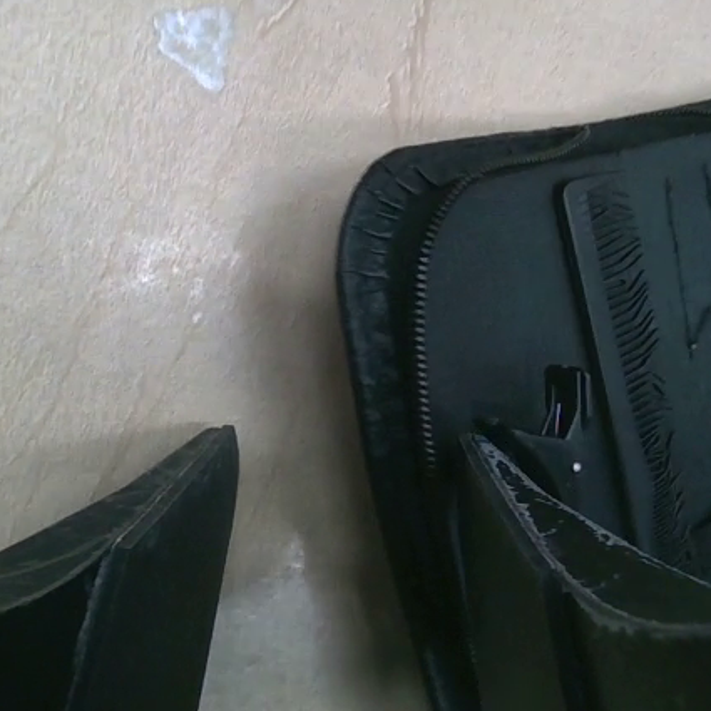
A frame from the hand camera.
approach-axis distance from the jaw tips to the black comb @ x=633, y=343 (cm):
4.7
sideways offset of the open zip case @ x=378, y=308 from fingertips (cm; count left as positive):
-0.7
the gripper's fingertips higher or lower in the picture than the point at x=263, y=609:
higher
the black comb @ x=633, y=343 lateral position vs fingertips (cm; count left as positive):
-7.7
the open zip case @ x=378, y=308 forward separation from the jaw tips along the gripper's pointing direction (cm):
2.5
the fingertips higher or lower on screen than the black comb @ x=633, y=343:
lower
